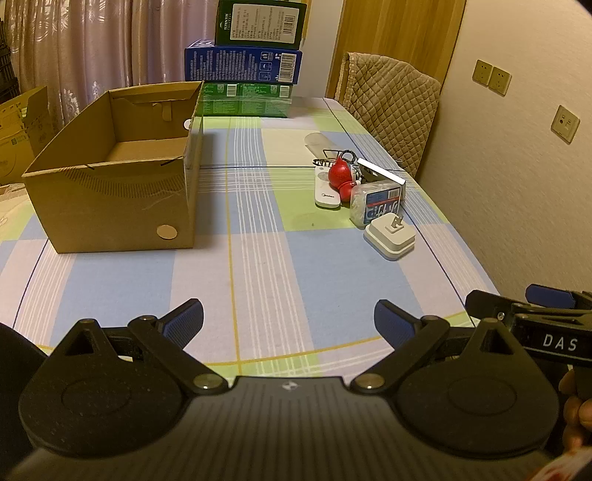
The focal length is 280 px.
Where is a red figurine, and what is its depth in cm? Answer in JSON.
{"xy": [340, 172], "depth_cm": 42.3}
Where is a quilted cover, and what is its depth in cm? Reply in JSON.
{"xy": [393, 99], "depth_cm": 84.9}
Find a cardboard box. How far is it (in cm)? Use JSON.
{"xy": [114, 182], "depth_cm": 24.3}
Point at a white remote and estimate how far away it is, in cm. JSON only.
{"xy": [325, 196], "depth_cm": 43.5}
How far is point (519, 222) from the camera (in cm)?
66.8
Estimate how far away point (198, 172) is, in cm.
43.9
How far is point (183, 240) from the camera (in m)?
0.323
